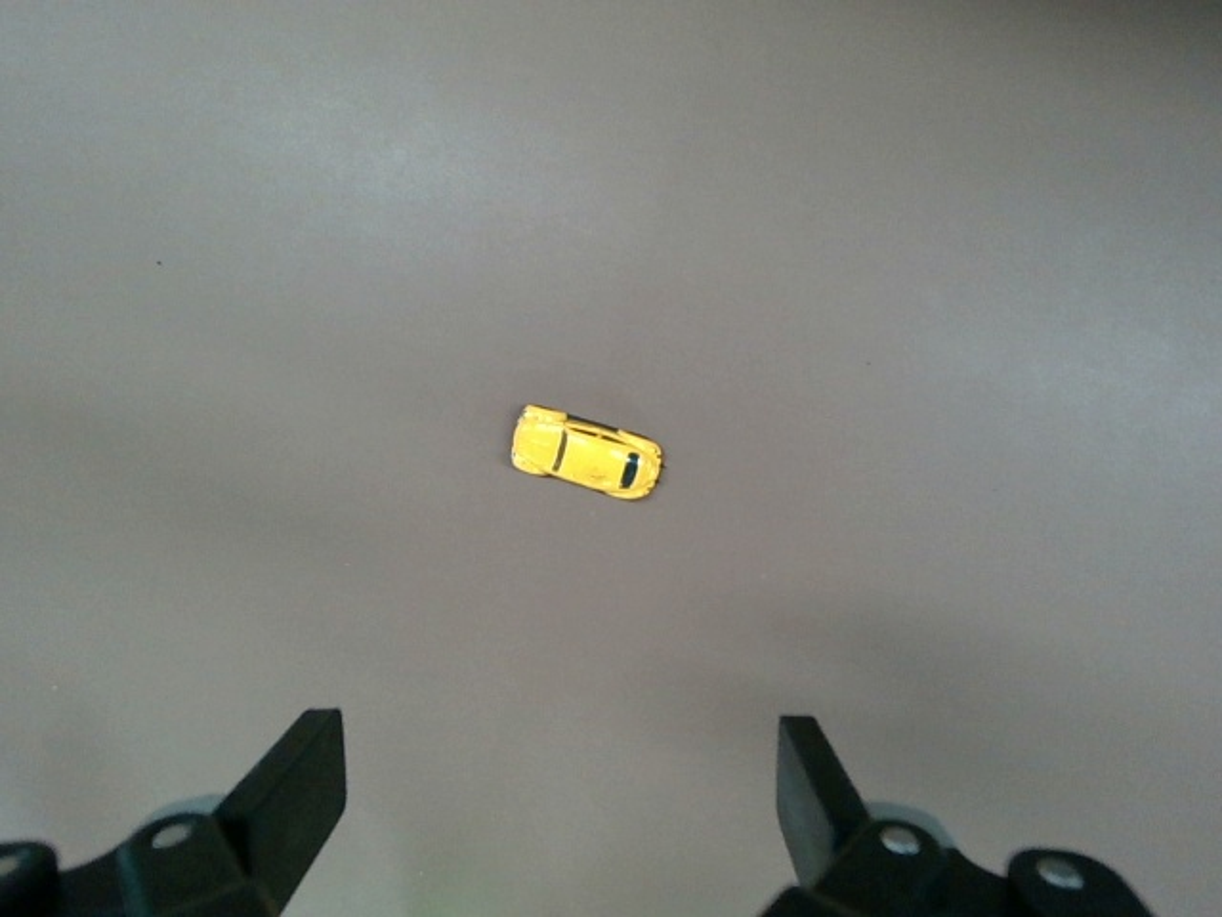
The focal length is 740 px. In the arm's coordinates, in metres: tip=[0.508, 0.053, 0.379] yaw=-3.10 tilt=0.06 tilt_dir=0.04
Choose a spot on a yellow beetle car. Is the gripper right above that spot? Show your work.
Yellow beetle car: at (558, 444)
Where the gripper would land: (628, 486)
Error right in the image: about -0.049 m
Error up in the image: about 0.031 m
Image right, in the arm's axes = (cos(yaw), sin(yaw)) = (cos(-3.10), sin(-3.10)) = (-0.999, -0.042)
Image up, in the arm's axes = (-sin(yaw), cos(yaw)) = (0.042, -0.999)
Move = error right * image right + error up * image up = -0.049 * (-0.999, -0.042) + 0.031 * (0.042, -0.999) = (0.050, -0.029) m
New position = tip + move = (0.508, 0.053) + (0.050, -0.029) = (0.558, 0.024) m
Length of the move = sqrt(0.050^2 + (-0.029)^2) = 0.058 m
Lined up (within 0.02 m)? 0.058 >= 0.02, so no
